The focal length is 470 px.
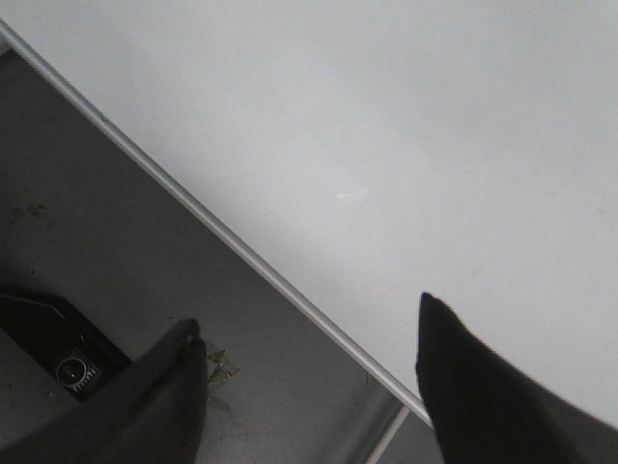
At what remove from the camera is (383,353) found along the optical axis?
18.09 inches

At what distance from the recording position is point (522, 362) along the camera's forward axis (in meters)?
0.394

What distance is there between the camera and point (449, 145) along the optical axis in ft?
1.115

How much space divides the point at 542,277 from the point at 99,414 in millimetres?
348

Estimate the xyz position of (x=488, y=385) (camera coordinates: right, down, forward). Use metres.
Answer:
(0.030, 0.027, 0.079)

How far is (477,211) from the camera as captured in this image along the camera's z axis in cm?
35.3

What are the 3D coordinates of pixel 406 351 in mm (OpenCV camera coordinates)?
(93, 122, 445)

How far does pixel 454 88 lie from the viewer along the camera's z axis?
32.2cm

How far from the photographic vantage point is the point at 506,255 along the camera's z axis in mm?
358

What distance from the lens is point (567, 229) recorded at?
330mm

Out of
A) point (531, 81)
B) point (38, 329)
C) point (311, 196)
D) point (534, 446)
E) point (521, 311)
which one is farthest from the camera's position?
point (38, 329)

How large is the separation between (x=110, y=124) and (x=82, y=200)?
0.755m

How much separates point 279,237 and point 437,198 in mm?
158

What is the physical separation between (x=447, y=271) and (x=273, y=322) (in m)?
0.826

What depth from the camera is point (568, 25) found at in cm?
27.9

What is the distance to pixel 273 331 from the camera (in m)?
1.157

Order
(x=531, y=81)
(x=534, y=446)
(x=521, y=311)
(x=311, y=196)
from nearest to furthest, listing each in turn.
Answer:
1. (x=534, y=446)
2. (x=531, y=81)
3. (x=521, y=311)
4. (x=311, y=196)

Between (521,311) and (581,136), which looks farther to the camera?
(521,311)

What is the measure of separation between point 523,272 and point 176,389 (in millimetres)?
326

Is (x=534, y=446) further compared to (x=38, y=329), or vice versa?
(x=38, y=329)

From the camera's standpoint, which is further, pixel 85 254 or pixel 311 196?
pixel 85 254

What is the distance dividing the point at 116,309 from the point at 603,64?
1.063 metres

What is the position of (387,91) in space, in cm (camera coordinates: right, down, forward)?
(5.9, -9.3, 34.3)
